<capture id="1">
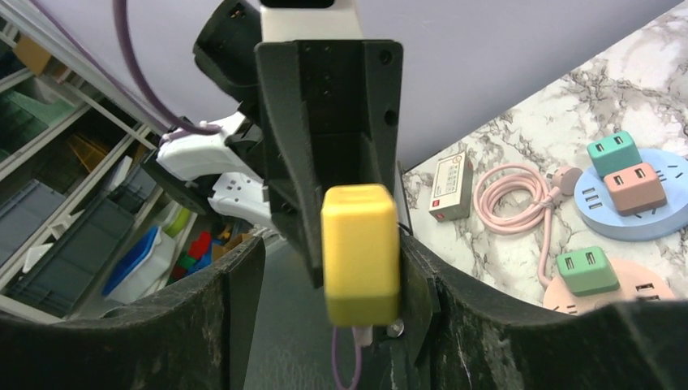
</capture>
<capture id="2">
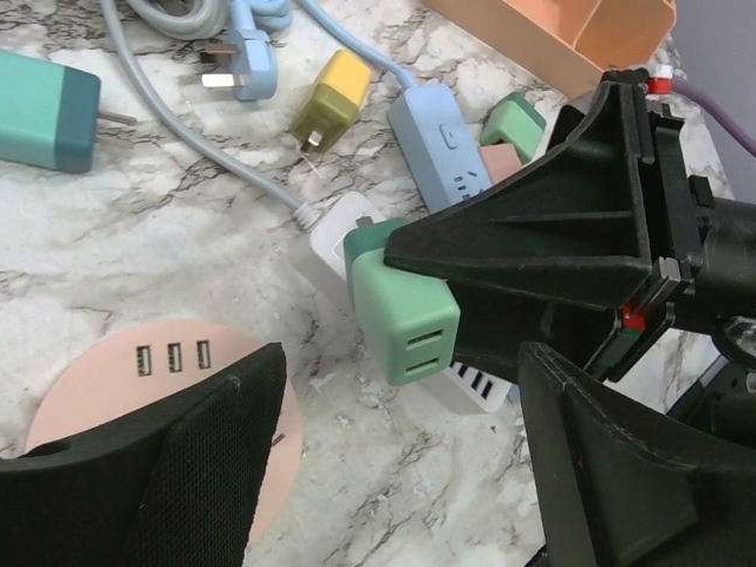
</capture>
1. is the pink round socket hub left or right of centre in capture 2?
Left
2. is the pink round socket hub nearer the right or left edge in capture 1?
Right
